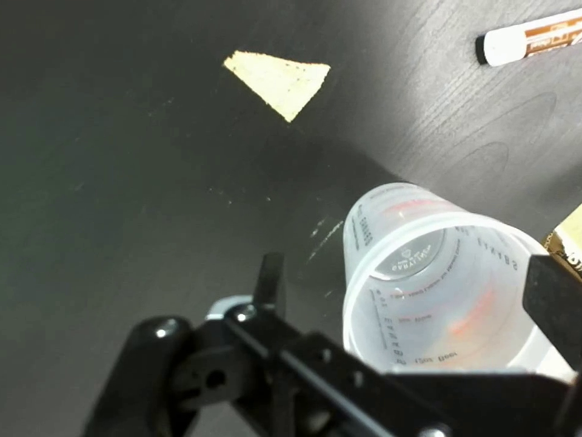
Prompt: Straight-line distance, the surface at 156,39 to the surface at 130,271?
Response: About 14.2 cm

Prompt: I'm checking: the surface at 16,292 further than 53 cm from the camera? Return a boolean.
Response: False

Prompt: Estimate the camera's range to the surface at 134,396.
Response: About 8.8 cm

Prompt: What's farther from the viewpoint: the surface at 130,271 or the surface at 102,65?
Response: The surface at 130,271

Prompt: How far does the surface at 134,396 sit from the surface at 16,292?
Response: About 25.4 cm

